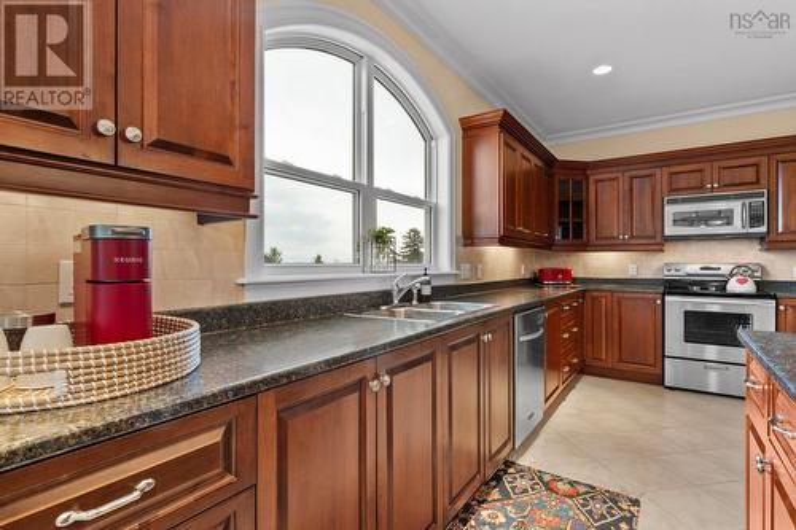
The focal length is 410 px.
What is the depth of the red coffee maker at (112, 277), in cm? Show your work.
Opposite edges: (112, 224), (112, 342)
Real size: about 25.9 cm
Apparent size = 342 - 224 = 118 px
Distance from the camera = focal length * real size / apparent size = 410 * 25.9 / 118 = 90.0 cm
